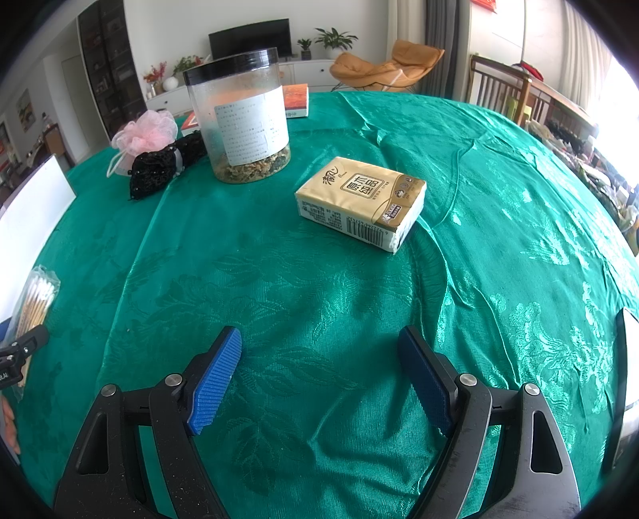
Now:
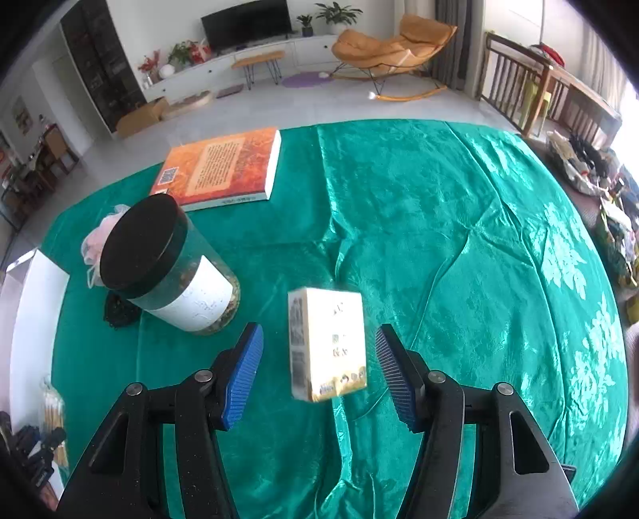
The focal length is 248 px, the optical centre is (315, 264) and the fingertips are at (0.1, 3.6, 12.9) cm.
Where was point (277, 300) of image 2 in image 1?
[328, 156]
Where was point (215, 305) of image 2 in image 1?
[278, 134]
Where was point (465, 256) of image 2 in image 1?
[475, 150]
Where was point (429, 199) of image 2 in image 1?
[438, 125]
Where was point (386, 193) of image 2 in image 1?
[403, 119]
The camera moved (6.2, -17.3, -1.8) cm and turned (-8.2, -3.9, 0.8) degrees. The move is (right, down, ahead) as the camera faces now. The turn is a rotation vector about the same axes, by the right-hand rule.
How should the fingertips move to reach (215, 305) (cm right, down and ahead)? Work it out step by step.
Match in image 1: (278, 134)
Lens distortion: too large to triangulate
Estimated depth ≈ 20.0 cm
Right of the camera ≈ -8.7 cm
Down from the camera ≈ 3.5 cm
Offset = (right, down, depth) − fingertips = (-8.7, 3.5, 20.0) − (0.1, 3.6, 12.9) = (-8.8, -0.1, 7.1) cm
Between the fingers? no
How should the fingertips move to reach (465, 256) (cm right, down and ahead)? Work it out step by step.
Match in image 1: (475, 150)
Lens distortion: too large to triangulate
Estimated depth ≈ 22.5 cm
Right of the camera ≈ 15.7 cm
Down from the camera ≈ -0.9 cm
Offset = (right, down, depth) − fingertips = (15.7, -0.9, 22.5) − (0.1, 3.6, 12.9) = (15.6, -4.5, 9.6) cm
Between the fingers? no
